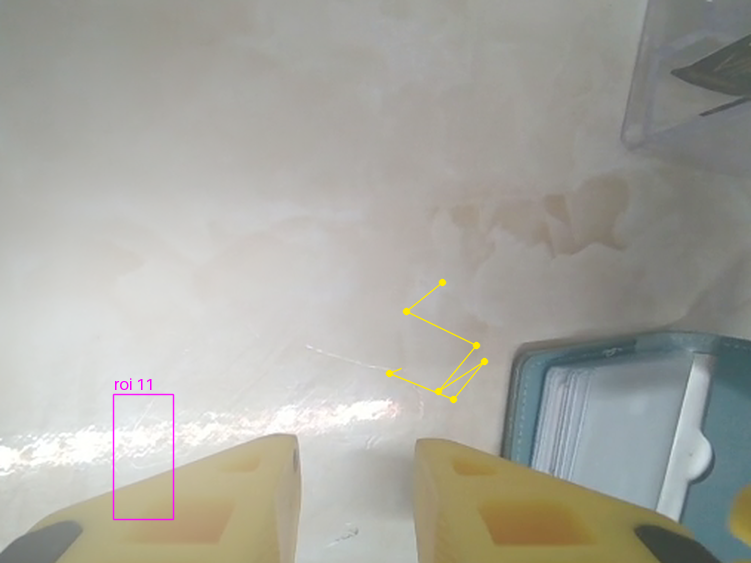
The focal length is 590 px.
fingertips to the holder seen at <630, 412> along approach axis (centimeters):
9.7
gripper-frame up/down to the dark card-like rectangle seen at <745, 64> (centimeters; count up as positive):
4.6
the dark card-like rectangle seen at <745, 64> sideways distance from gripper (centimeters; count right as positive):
12.1
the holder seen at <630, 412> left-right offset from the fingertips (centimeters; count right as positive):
10.0
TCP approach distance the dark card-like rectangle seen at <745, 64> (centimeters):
11.9
